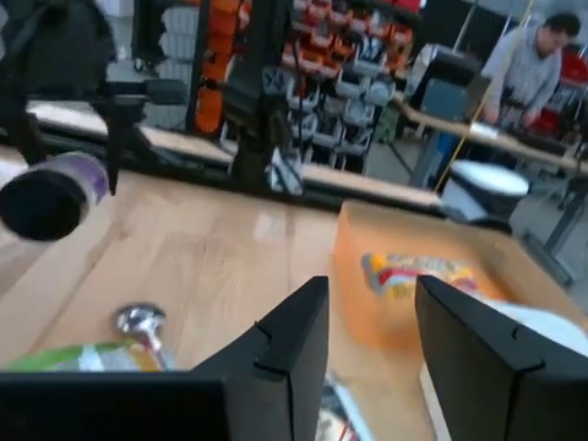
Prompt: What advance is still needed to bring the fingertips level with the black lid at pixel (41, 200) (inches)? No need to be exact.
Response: 5

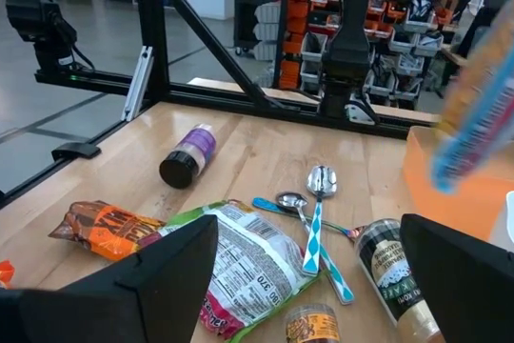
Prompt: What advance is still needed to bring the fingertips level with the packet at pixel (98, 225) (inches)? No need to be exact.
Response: 6

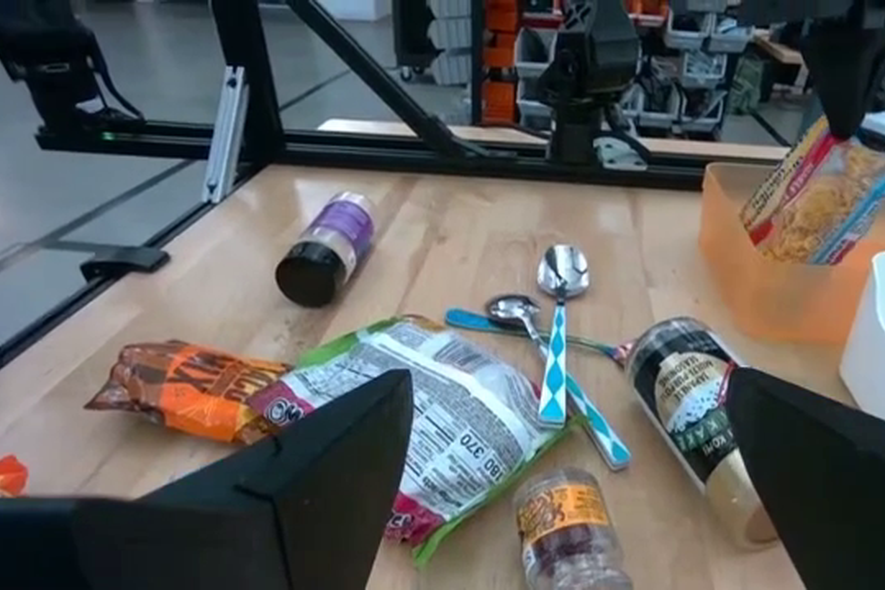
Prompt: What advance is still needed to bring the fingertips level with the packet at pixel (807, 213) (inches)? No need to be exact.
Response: 11

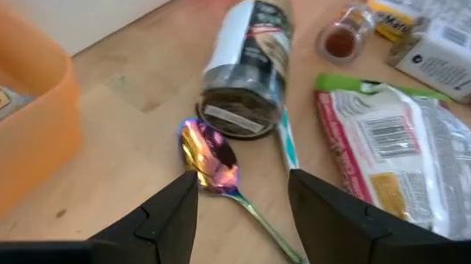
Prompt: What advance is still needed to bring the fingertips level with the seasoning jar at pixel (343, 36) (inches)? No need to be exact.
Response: 7

